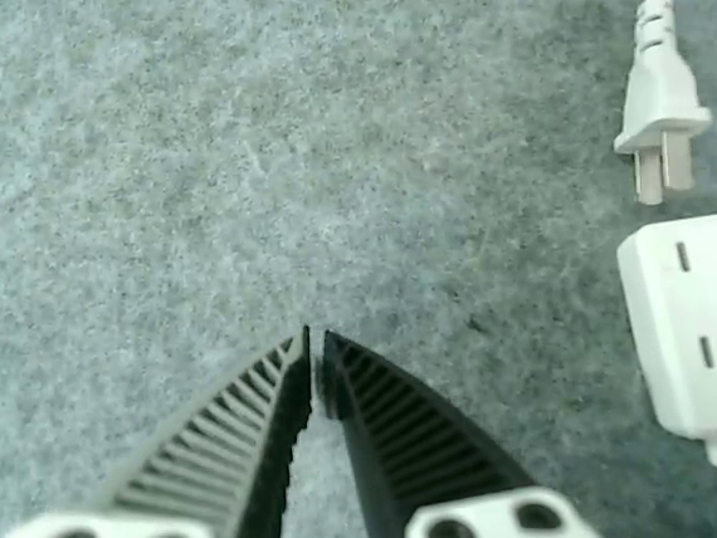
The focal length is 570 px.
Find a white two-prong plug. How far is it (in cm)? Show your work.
Position in the image: (664, 115)
Endpoints: (627, 94), (706, 108)
Size in the image = sqrt((706 - 627)**2 + (108 - 94)**2) = 80 px
True size ~ 2.0 cm
Depth = focal length * true size / size in the image = 570 * 2.0 / 80 = 14.2 cm
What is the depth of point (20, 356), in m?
0.171
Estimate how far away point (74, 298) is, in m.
0.172
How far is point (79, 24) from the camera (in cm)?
18.9
